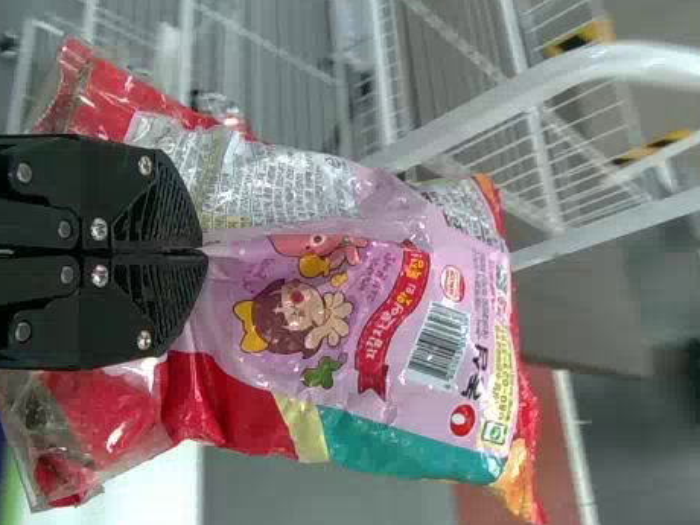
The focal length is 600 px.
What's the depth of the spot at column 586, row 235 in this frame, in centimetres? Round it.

roughly 54 cm

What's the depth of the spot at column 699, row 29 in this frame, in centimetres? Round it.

roughly 168 cm

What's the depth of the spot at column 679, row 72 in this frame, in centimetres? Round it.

roughly 33 cm

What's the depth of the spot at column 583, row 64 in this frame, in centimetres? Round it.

roughly 32 cm

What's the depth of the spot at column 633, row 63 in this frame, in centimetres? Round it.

roughly 32 cm

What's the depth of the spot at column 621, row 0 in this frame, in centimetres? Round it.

roughly 168 cm

